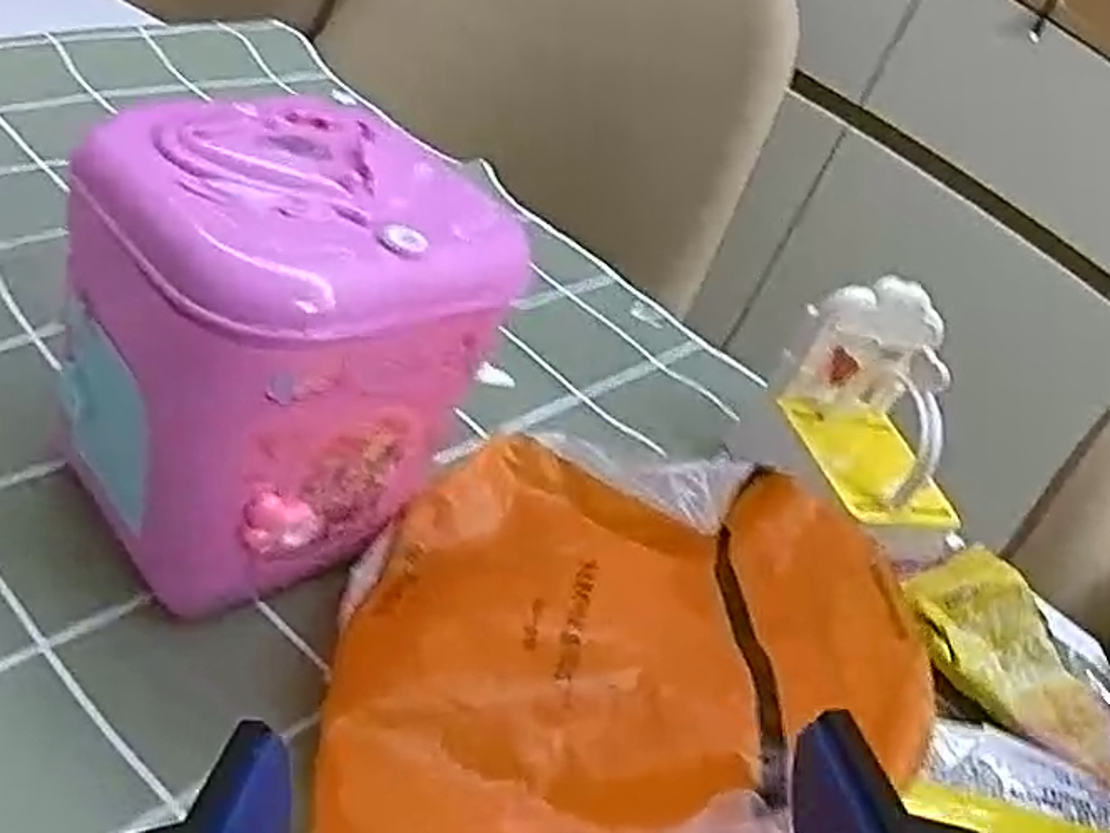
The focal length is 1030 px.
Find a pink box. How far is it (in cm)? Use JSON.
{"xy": [291, 296], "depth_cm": 16.5}
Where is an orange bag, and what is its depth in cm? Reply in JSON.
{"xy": [569, 689], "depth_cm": 17.2}
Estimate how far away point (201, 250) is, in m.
0.16
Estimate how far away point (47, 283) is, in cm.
28.3
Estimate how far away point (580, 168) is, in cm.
85.7
